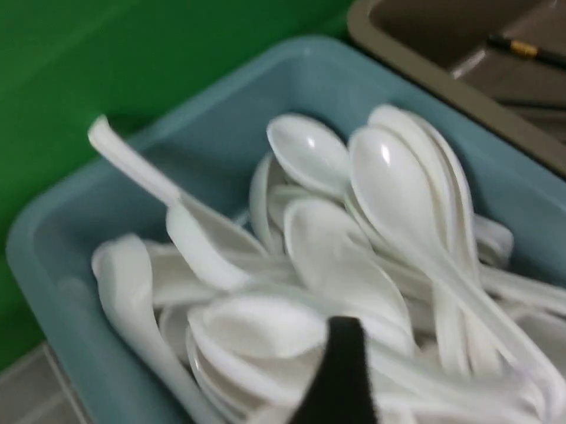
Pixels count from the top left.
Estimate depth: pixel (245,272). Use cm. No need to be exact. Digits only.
25
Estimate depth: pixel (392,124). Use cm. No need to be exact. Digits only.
28
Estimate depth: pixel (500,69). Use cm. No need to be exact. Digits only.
41
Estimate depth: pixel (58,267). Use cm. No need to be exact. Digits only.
28
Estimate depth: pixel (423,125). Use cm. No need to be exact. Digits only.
28
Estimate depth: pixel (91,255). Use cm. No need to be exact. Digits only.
31
